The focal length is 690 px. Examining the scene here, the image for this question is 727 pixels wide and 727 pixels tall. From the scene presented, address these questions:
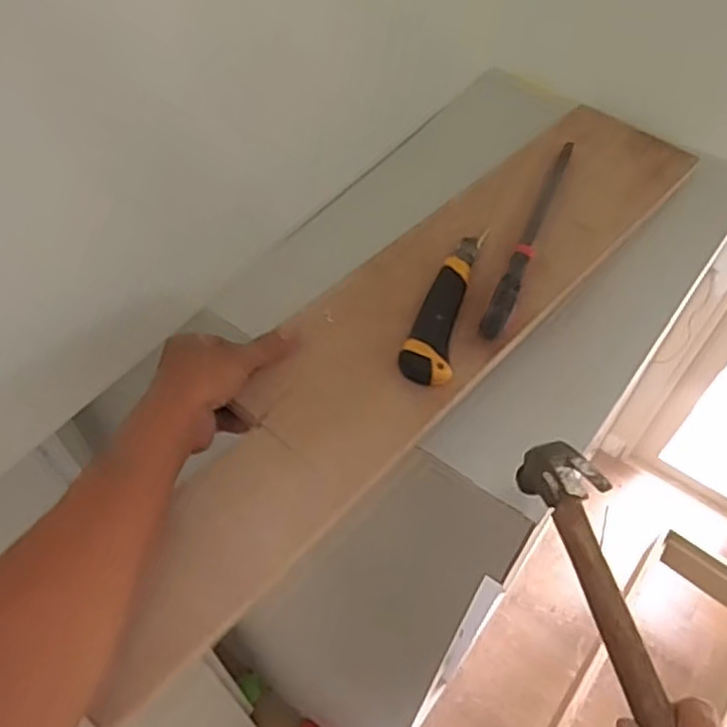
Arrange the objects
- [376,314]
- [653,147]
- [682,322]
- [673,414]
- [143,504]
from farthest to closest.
[673,414] → [682,322] → [653,147] → [376,314] → [143,504]

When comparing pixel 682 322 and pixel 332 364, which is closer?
pixel 332 364

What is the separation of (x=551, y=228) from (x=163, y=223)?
0.36 meters

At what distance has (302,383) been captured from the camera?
53.1cm

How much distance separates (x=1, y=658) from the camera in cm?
31.4

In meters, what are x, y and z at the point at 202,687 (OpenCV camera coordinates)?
(-0.494, 0.993, 2.121)

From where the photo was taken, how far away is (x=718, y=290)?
199.6 centimetres

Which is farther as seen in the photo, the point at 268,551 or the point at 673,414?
the point at 673,414

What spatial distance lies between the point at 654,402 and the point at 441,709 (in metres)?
1.30

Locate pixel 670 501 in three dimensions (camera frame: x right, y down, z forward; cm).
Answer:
(114.0, 51.1, 257.0)

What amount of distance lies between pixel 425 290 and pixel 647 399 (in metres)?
2.19

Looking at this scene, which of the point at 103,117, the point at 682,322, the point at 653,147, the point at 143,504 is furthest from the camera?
the point at 682,322

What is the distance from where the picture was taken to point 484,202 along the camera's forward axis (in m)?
0.67

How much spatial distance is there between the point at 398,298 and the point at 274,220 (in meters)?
0.19

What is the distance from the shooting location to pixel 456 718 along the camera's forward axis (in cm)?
228.9

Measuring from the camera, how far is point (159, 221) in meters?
0.58

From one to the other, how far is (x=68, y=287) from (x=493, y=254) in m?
0.36

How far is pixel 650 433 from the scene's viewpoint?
2519 millimetres

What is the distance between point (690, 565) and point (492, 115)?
1.84m

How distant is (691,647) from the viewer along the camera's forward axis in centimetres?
240.3

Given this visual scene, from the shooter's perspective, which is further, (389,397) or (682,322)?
(682,322)

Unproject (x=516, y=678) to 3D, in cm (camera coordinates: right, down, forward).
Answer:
(51.5, 105.9, 233.0)

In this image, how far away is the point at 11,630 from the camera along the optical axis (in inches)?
12.76
